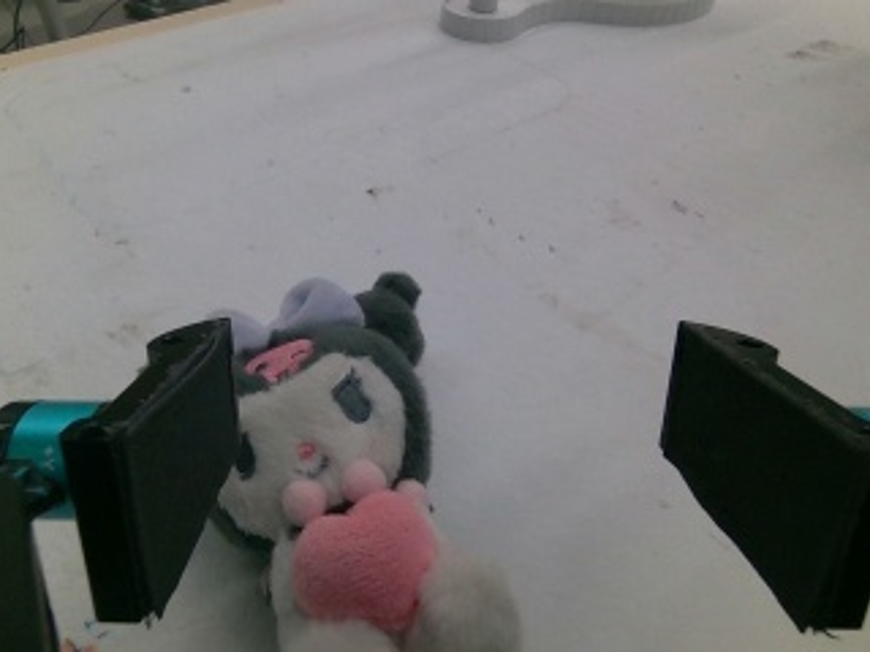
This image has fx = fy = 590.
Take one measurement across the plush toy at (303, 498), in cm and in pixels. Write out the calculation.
Actual size ≈ 4.7 cm
Edges: (230, 521), (427, 460)
Size in pixels = sqrt((427 - 230)^2 + (521 - 460)^2) = 206 px
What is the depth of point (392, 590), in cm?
11.0
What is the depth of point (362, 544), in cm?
11.2
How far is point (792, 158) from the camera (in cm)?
30.9
